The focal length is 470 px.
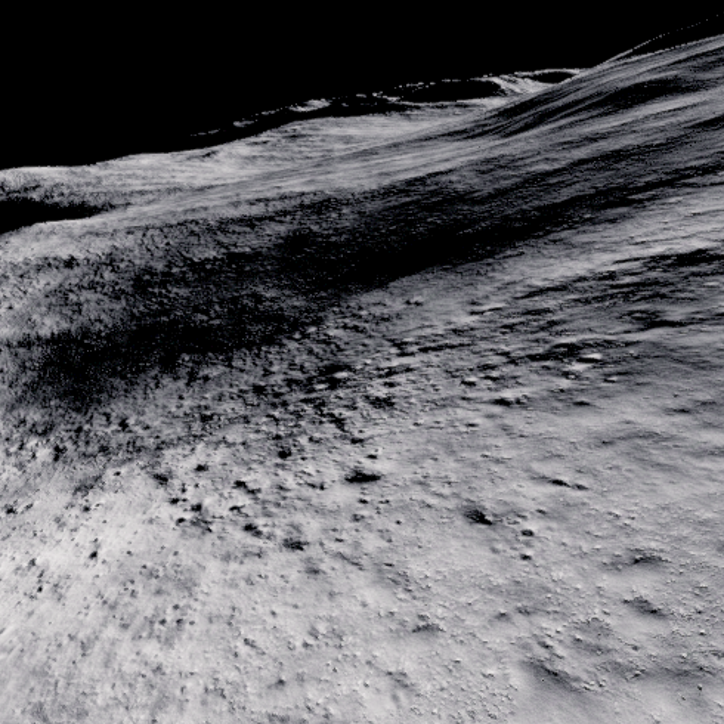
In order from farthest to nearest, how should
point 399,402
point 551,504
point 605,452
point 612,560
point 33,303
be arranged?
point 33,303, point 399,402, point 605,452, point 551,504, point 612,560

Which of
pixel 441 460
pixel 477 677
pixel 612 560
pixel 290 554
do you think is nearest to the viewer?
pixel 477 677

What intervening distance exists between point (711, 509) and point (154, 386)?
3968 centimetres

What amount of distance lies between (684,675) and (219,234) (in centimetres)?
8265

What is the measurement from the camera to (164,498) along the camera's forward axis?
20.1 m

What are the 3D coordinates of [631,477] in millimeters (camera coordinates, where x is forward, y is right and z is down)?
(10302, 6113, 2623)

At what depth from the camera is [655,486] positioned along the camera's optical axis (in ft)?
32.1

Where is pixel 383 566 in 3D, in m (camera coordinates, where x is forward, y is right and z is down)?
(10.63, 0.51, 4.61)

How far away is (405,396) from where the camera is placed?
800 inches

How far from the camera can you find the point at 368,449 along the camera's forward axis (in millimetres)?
16882

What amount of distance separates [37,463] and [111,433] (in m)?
4.96

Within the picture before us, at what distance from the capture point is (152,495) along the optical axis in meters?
20.9

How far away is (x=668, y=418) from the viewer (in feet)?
38.8

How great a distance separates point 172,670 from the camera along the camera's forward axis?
9843 millimetres

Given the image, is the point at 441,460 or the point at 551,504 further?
the point at 441,460

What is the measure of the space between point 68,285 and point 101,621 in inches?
2727

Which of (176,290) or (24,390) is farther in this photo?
(176,290)

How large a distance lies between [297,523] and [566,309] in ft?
52.4

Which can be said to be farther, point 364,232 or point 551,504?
point 364,232

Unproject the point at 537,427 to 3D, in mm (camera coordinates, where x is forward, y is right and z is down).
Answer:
(13820, 5266, 1969)

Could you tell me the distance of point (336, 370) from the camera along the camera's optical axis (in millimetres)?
28499

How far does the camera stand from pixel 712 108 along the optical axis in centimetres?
5150

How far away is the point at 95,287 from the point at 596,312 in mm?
67403
